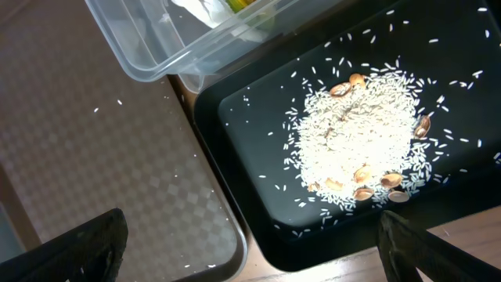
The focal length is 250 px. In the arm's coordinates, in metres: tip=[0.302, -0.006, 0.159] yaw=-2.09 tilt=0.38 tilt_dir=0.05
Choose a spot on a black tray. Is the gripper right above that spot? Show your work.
Black tray: at (258, 157)
Spot straight below the gripper: (284, 156)
Gap right in the image ~ -0.026 m
Gap up in the image ~ -0.001 m
Image right, in the arm's axes = (cos(yaw), sin(yaw)) = (cos(-2.09), sin(-2.09)) = (-0.496, -0.868)
Image up, in the arm's axes = (-sin(yaw), cos(yaw)) = (0.868, -0.496)
Move = gap right * image right + gap up * image up = -0.026 * (-0.496, -0.868) + (-0.001) * (0.868, -0.496) = (0.012, 0.023) m
Goal = tip + move = (0.302, -0.006) + (0.012, 0.023) = (0.314, 0.017) m
Distance to move = sqrt(0.012**2 + 0.023**2) = 0.026 m
Lined up (within 0.02 m)? 0.026 >= 0.02, so no
